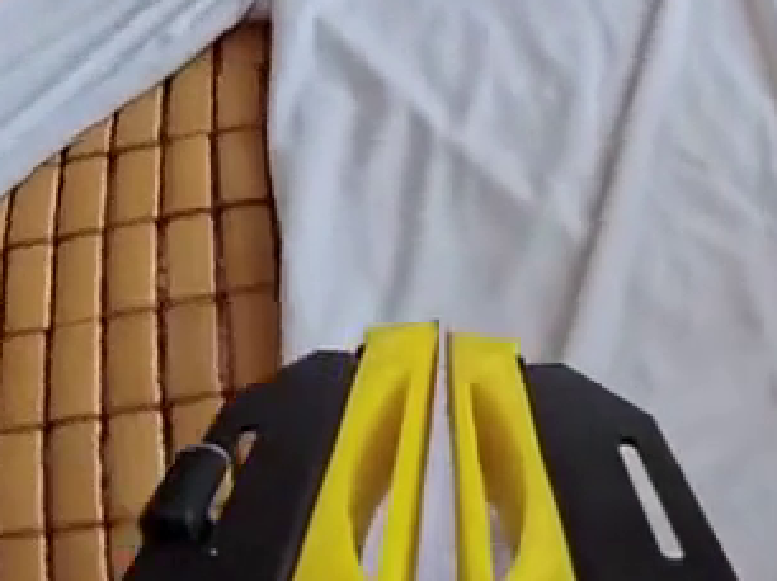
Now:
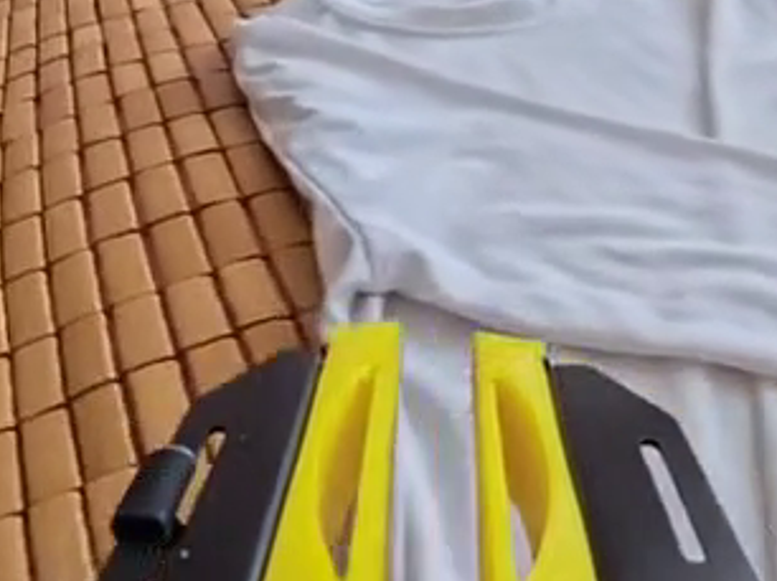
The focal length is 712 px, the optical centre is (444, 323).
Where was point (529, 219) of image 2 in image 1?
out of view
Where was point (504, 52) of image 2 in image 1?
out of view
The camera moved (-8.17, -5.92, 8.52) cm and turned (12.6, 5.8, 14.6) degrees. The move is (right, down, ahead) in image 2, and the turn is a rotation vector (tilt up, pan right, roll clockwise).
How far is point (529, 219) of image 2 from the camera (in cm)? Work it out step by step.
Same point in image 1: out of view, so can't triangulate
Depth by eye ~ 34.1 cm
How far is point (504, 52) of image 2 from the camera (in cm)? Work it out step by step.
Same point in image 1: out of view, so can't triangulate
Depth by eye ~ 44.5 cm
